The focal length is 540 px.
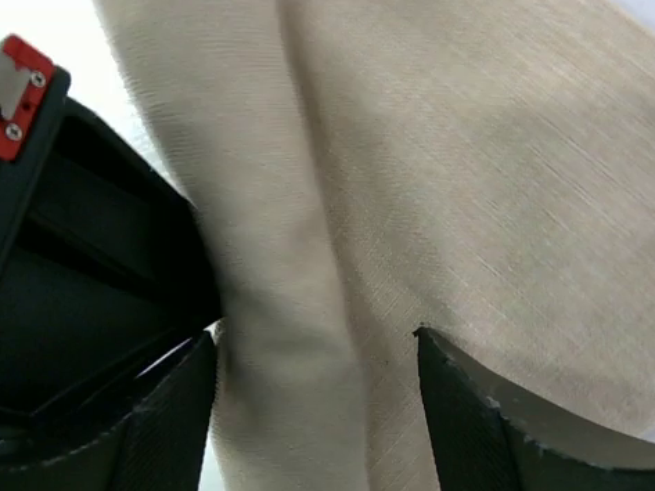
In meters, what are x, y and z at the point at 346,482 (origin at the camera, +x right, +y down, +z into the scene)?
(0.005, 0.061, 0.136)

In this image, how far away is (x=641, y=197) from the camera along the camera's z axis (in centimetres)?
12.4

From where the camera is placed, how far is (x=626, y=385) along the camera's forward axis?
0.131 metres

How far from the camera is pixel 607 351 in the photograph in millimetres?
132

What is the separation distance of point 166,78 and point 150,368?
2.41 inches

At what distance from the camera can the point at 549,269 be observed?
0.132 meters

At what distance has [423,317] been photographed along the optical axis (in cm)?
13.8

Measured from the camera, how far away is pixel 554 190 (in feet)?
0.422

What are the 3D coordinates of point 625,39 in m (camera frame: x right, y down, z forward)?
(0.065, -0.045, 0.120)

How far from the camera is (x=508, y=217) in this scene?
13.1cm

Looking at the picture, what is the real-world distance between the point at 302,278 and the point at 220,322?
0.090 feet

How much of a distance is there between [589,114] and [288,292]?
80 millimetres

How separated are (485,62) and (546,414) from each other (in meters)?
0.082

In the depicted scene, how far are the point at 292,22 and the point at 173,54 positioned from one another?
0.033 meters

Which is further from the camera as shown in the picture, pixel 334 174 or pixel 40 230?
pixel 334 174

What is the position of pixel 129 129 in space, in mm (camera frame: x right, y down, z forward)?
(-64, -38, 177)

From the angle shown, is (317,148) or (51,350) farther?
(317,148)

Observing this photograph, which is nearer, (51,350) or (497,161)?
(51,350)

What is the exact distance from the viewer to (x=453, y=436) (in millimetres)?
105

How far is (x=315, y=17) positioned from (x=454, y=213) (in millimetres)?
58

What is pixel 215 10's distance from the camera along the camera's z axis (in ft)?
0.370
